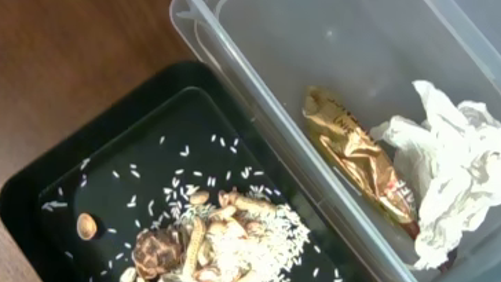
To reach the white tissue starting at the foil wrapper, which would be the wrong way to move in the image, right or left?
Left.
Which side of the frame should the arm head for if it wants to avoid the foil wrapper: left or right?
Left.
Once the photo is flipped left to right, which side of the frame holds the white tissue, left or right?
Left.
